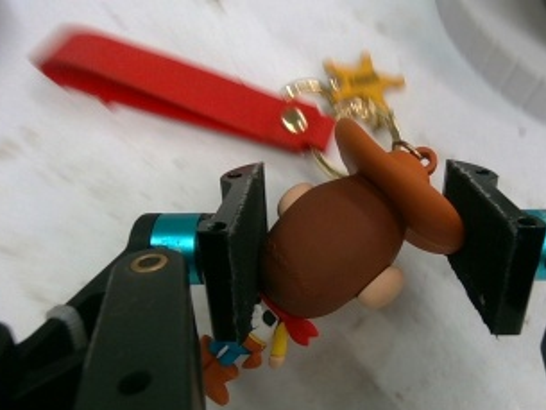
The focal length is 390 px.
For the slowest grab of the orange hat, should the gripper parked at the right or left edge of the picture be used?
Answer: left
In an upside-down mirrored copy of this picture, flipped only top to bottom, which half holds the orange hat: left or right?
Answer: right
